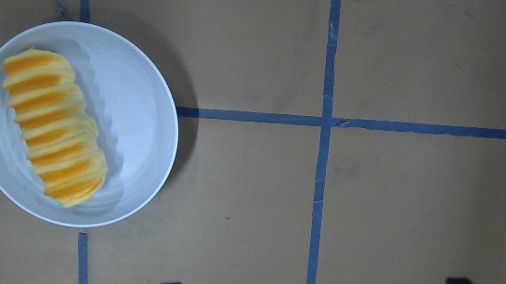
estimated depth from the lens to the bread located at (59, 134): 40 centimetres
